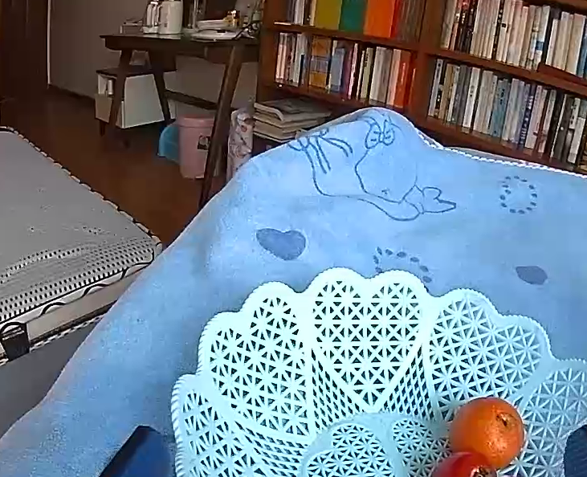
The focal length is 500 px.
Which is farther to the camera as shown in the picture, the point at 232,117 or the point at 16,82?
the point at 16,82

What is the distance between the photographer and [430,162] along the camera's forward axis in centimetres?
56.0

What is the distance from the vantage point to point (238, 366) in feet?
0.72

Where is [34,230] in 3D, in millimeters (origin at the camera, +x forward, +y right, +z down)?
(1161, -676, -36)

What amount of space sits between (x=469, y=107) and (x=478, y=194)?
1.16 meters

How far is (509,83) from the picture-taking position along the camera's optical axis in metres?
1.43

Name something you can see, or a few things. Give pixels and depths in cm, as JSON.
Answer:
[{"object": "basket", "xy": [288, 378], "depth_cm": 24.0}]

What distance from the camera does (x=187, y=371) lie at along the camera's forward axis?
227 mm

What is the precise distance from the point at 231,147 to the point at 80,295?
1421mm

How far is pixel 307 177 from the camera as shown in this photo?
0.41 metres

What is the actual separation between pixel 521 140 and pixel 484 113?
156 millimetres

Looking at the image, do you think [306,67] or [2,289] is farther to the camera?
[306,67]

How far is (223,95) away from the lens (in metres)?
2.13

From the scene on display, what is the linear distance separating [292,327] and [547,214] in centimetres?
39.0

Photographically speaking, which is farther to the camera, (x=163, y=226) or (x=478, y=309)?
(x=163, y=226)

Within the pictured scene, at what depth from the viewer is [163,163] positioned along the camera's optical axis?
108.98 inches

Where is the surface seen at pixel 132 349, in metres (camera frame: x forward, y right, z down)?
(0.236, -0.082, 0.054)

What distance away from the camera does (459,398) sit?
0.26 metres
